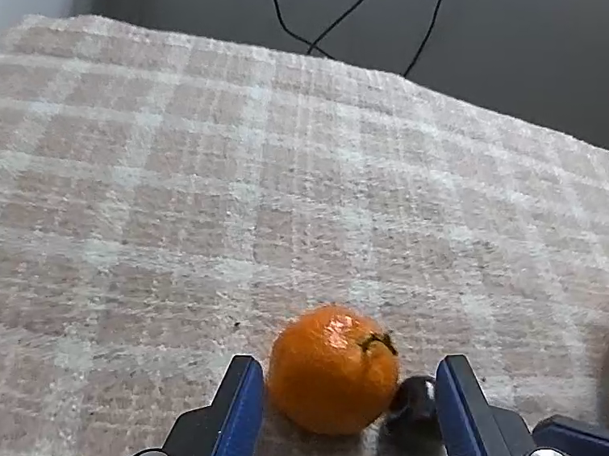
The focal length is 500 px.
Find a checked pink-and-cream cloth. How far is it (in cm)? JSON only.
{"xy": [102, 205], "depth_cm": 16.7}
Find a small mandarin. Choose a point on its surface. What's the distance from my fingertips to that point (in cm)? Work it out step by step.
Where the fingertips would meet: at (349, 370), depth ≈ 13.1 cm
Small mandarin: at (334, 371), depth ≈ 12.5 cm
Ahead = object depth - fingertip depth = 12.5 - 13.1 = -0.6 cm
Right of the fingertips ≈ -0.4 cm
Down from the fingertips ≈ -0.1 cm
Straight-line distance = sqrt(ahead^2 + right^2 + down^2) = sqrt((-0.6)^2 + (-0.4)^2 + (-0.1)^2) = 0.7 cm
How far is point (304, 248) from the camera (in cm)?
18.7
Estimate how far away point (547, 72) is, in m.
0.600
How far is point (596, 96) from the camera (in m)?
0.634
